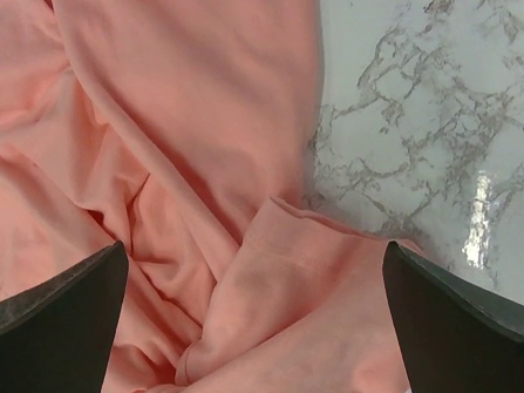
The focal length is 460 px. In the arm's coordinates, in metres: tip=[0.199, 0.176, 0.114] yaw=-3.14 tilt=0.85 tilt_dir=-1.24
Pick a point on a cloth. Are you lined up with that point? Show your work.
Cloth: at (145, 92)
Spot straight below the gripper: (311, 223)
Error right in the image ≈ -0.090 m
Error up in the image ≈ 0.068 m
Image right, in the arm's axes = (cos(yaw), sin(yaw)) = (cos(-3.14), sin(-3.14)) = (-1.000, -0.002)
Image up, in the arm's axes = (-sin(yaw), cos(yaw)) = (0.002, -1.000)
Move = error right × image right + error up × image up = -0.090 × (-1.000, -0.002) + 0.068 × (0.002, -1.000) = (0.090, -0.068) m
New position = tip + move = (0.199, 0.176) + (0.090, -0.068) = (0.289, 0.108) m
Length of the move = √(0.090² + (-0.068)²) = 0.113 m
Lined up (within 0.02 m)? 0.113 ≥ 0.02, so no
